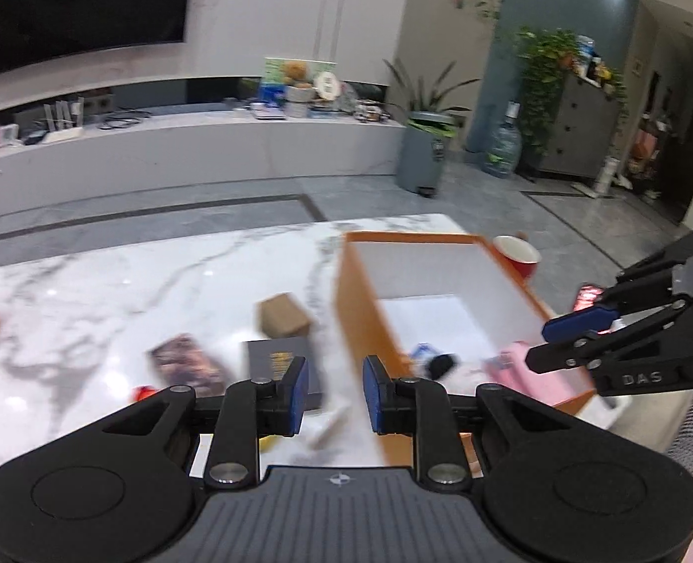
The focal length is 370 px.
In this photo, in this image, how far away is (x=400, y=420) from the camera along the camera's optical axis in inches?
3.75

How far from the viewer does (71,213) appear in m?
1.196

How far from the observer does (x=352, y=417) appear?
366 millimetres

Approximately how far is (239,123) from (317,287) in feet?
3.868

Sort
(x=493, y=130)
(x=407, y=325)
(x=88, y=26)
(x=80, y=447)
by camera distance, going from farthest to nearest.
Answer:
(x=493, y=130) > (x=88, y=26) > (x=407, y=325) > (x=80, y=447)

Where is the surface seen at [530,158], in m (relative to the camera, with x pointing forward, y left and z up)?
(2.080, -1.192, 0.789)

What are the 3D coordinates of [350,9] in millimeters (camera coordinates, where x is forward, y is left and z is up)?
(1406, -25, 1291)

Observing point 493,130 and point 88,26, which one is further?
point 493,130

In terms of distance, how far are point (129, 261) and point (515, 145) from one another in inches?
85.33

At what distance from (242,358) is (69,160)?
1428mm

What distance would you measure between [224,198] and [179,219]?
23.0cm

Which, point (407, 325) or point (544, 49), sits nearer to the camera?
point (407, 325)

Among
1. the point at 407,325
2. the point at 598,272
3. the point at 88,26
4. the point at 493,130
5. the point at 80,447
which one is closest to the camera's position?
the point at 80,447

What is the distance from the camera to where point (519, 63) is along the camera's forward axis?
5.902 ft

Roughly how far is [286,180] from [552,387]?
1.509 m

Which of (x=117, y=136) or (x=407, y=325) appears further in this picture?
(x=117, y=136)

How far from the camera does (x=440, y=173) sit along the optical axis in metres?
1.659

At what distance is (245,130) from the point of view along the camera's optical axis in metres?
1.419

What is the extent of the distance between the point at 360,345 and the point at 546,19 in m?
2.451

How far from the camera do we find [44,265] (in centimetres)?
43.9

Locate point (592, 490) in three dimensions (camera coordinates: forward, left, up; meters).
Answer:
(0.046, -0.043, -0.037)

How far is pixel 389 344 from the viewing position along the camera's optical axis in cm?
31.6

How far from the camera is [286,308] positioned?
1.300ft
